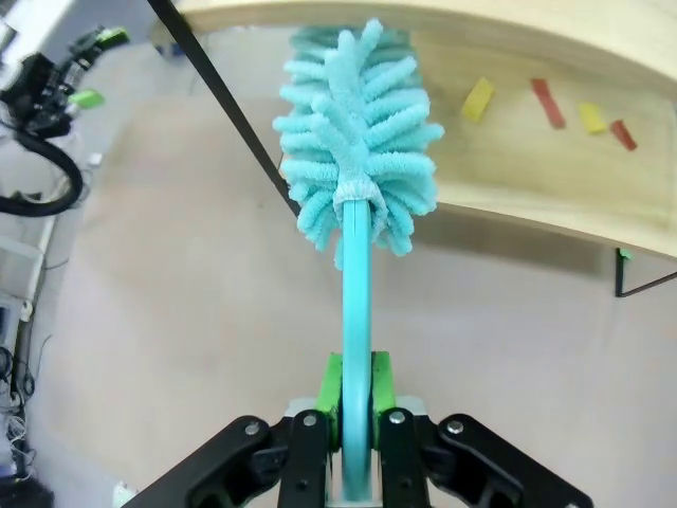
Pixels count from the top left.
So how far away from us is point x=43, y=152 in this picture?
33.5 cm

So how far away from us is point x=305, y=92 in this picture?
13.5 cm

So how far away from us is point x=234, y=397 in this picture?
43.3 cm

So how far away from us is point x=292, y=18 in this picture?
13.8 cm

So how far away from us is point x=417, y=372 in this picture?
41.1 cm

So how far away from us is point x=90, y=206 in this picture?
53.3 cm

What's the depth to point x=465, y=198?
28.2 cm

Q: distance between point x=90, y=206 and point x=305, y=92?
56.0 cm

